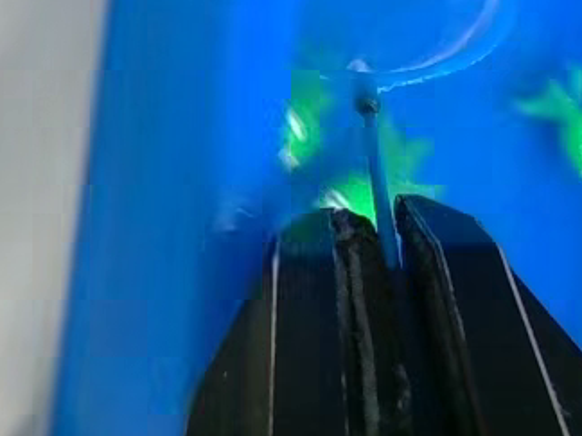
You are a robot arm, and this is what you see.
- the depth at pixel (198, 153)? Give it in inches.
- around 3.6 inches
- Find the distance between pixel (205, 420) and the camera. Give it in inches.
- around 2.5 inches
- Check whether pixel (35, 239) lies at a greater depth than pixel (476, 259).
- yes
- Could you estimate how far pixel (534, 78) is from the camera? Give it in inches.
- around 8.1 inches
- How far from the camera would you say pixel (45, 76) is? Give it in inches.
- around 5.6 inches
